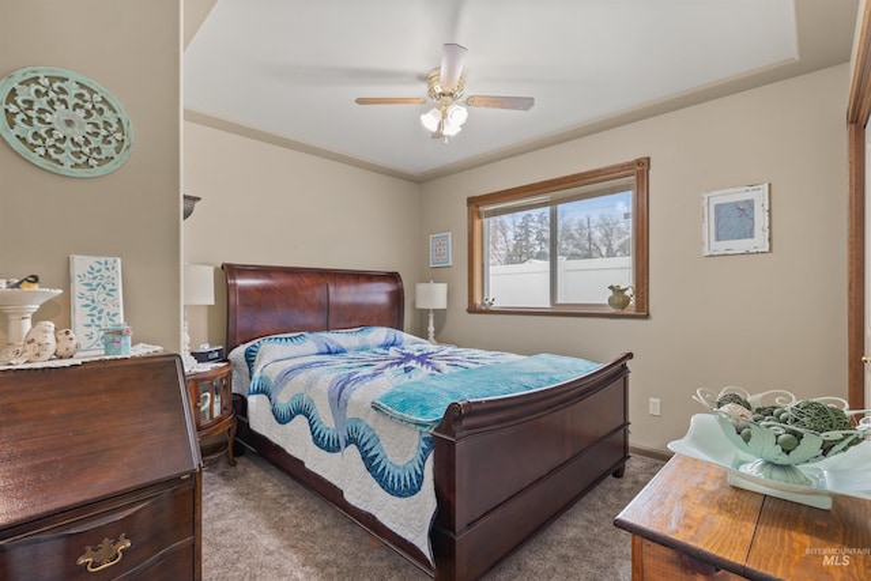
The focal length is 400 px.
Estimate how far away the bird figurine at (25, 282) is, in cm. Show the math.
Edge pixels: (7, 286), (39, 282)
Physical size ≈ 9.0 cm
Apparent size = √((39 - 7)² + (286 - 282)²) = 32 px
Depth = focal length · physical size / apparent size = 400 · 9.0 / 32 = 112.5 cm
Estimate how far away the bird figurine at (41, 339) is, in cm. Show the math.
Edge pixels: (41, 321), (40, 361)
Physical size ≈ 11.0 cm
Apparent size = √((41 - 40)² + (361 - 321)²) = 40 px
Depth = focal length · physical size / apparent size = 400 · 11.0 / 40 = 110.0 cm
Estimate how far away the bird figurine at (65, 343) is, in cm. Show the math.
Edge pixels: (66, 328), (66, 359)
Physical size ≈ 8.9 cm
Apparent size = 359 - 328 = 31 px
Depth = focal length · physical size / apparent size = 400 · 8.9 / 31 = 114.8 cm
